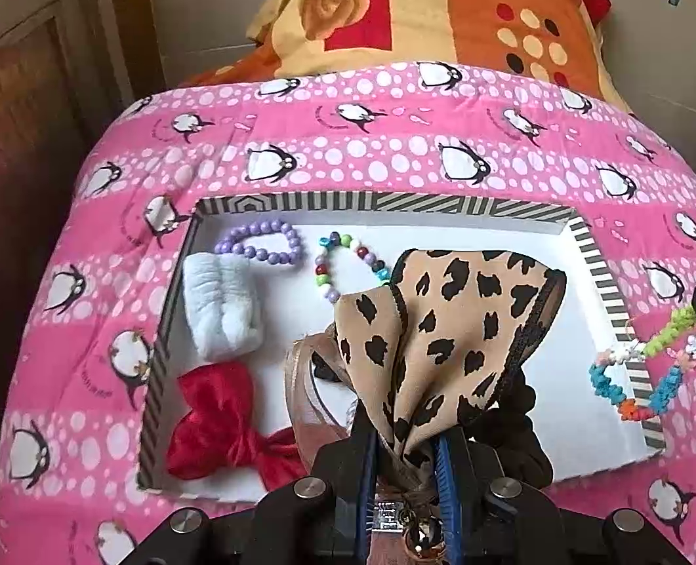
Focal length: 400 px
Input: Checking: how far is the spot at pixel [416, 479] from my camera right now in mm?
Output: 99
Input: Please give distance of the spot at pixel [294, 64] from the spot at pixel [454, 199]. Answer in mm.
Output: 344
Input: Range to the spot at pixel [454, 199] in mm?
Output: 319
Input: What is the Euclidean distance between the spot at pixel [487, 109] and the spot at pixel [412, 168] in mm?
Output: 142
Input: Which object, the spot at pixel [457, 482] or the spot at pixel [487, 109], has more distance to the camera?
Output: spot at pixel [487, 109]
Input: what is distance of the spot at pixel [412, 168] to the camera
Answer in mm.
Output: 383
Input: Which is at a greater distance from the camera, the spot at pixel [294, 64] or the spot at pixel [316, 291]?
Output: spot at pixel [294, 64]
